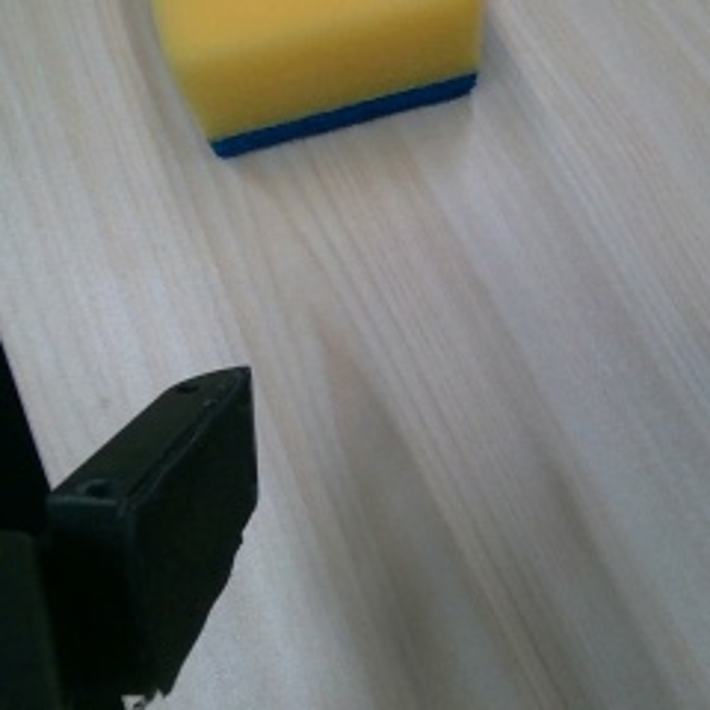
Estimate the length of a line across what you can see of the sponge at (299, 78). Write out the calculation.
True size ≈ 7.0 cm
Opposite edges: (176, 78), (474, 78)
Size in the image = 474 − 176 = 298 px
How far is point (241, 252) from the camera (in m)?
0.154
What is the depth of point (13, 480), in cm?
23.1
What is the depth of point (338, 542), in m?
0.138
